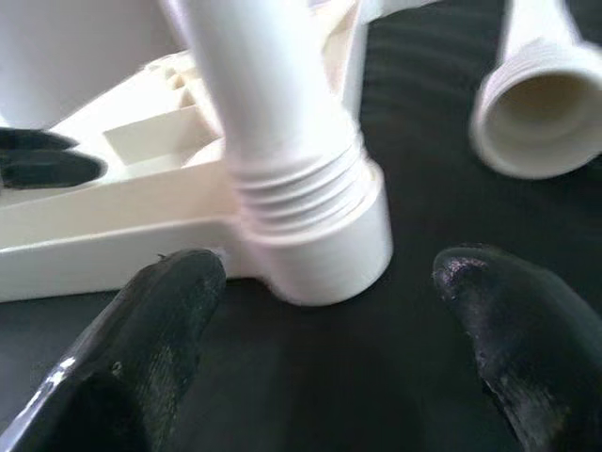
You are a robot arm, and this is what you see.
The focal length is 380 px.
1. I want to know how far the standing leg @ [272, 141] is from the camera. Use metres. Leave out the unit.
0.111
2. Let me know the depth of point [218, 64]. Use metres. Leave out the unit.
0.101
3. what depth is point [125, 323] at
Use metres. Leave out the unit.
0.064
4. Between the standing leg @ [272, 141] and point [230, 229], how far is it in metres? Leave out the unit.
0.043
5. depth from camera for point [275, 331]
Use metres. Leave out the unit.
0.150
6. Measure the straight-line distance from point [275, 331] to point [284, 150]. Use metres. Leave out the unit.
0.074
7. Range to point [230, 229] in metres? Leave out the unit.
0.140
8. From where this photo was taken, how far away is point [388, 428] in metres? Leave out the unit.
0.110
